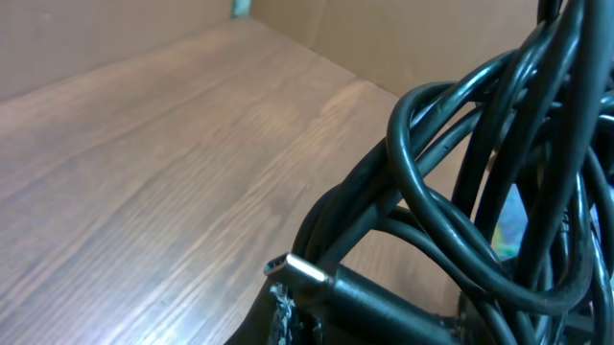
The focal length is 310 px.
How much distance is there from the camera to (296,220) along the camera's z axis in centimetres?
48.3

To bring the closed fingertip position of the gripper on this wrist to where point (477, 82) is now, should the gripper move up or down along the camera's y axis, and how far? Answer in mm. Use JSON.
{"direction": "up", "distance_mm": 59}

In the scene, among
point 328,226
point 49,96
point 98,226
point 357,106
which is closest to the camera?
point 328,226

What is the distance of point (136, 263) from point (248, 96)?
398mm

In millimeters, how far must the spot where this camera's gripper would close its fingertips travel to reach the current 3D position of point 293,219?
389

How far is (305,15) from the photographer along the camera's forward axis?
0.836 metres

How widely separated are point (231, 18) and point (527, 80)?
0.921 metres

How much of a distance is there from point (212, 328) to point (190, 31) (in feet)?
2.200

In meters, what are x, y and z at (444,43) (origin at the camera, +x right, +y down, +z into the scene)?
(0.321, -0.304, 0.728)

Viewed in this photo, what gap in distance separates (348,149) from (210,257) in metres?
0.349

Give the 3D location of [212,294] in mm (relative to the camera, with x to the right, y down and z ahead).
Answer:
(-115, 147, 375)

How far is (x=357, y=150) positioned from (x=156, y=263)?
418 millimetres

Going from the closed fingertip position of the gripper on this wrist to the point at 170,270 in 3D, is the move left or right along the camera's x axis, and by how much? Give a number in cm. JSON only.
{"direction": "left", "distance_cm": 16.7}

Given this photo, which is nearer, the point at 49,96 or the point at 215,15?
the point at 49,96

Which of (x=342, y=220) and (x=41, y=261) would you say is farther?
(x=41, y=261)

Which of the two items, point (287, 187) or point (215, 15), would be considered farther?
point (215, 15)

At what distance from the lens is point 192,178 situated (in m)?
0.476

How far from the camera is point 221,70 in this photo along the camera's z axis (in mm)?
685

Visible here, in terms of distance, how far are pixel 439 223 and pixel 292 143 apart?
52.6 cm

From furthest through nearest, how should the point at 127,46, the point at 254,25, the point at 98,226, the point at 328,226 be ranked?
the point at 254,25, the point at 127,46, the point at 98,226, the point at 328,226

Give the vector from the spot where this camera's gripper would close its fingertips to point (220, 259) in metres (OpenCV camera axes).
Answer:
(-0.114, 0.079, 0.312)

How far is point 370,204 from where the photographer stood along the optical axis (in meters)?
0.092

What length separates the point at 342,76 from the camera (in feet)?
2.741

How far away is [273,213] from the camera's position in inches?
18.86

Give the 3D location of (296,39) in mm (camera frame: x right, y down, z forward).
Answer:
(-31, -378, 883)

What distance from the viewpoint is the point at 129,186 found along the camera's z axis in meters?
0.435

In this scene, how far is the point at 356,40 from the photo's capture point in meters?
0.811
